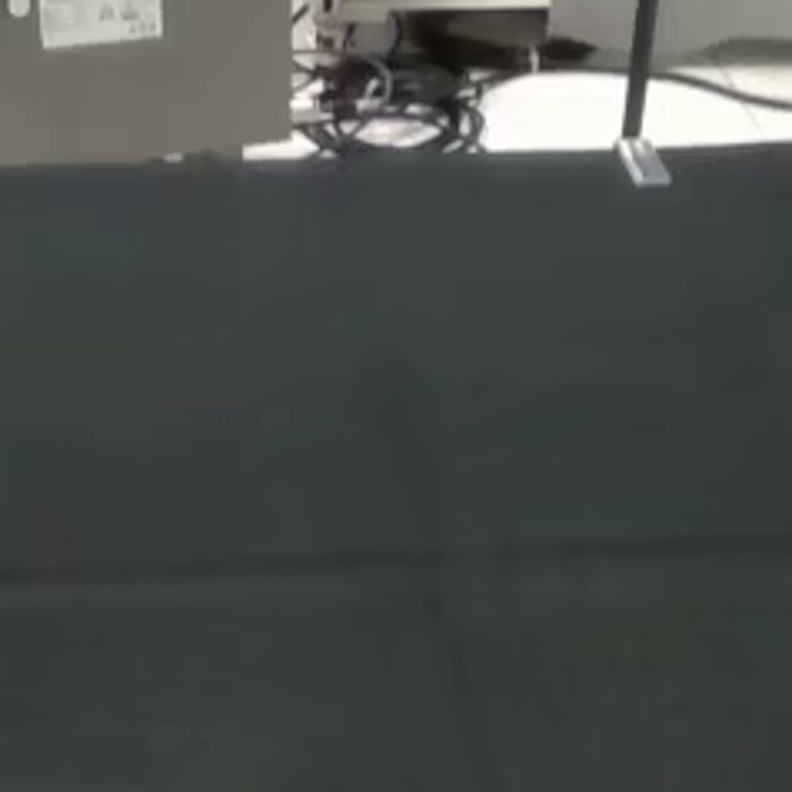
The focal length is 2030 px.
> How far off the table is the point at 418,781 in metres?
0.000m
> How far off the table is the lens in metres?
0.470m
